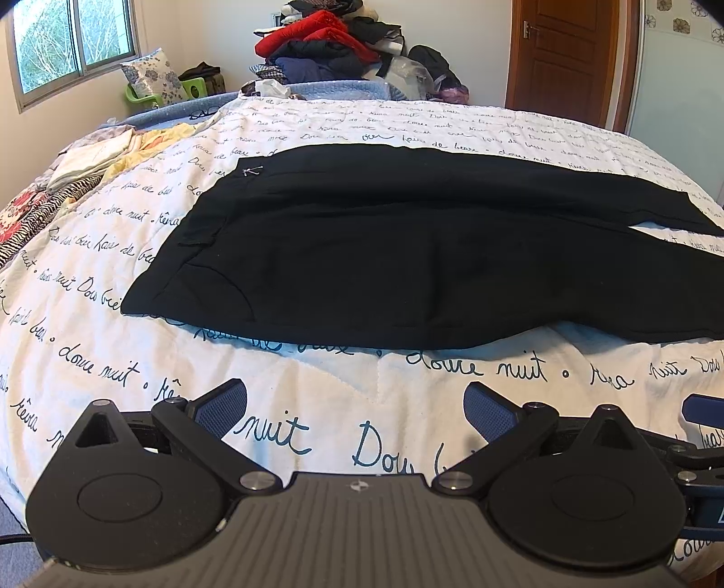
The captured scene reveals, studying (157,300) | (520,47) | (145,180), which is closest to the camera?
(157,300)

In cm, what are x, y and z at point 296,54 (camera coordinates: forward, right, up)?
(146.1, -34.6, 137.3)

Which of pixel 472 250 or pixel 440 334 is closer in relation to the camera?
pixel 440 334

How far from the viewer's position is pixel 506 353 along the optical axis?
0.20 m

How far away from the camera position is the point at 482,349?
0.672 feet

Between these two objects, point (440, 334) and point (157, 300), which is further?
point (157, 300)

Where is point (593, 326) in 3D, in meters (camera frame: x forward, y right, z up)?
(0.202, 0.171, -0.017)

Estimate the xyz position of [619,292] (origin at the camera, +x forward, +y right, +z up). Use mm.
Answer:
(229, 227, 9)

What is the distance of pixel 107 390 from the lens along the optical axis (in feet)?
0.59

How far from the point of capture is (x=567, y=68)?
1619 mm

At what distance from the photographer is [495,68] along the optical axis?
6.019ft

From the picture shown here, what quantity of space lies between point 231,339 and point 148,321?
0.08 m

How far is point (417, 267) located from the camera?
0.833ft

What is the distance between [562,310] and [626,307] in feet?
0.26

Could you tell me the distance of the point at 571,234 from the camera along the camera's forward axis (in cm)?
28.9

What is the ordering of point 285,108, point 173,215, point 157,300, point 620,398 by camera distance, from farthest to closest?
point 285,108
point 173,215
point 157,300
point 620,398

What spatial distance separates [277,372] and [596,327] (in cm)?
22.4

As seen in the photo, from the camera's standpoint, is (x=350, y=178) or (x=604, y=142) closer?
(x=350, y=178)

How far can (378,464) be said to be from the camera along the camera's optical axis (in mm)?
153

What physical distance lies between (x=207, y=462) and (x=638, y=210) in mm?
509

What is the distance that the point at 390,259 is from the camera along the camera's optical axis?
10.40 inches

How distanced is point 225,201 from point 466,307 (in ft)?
0.89

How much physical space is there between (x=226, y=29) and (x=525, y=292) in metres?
2.92
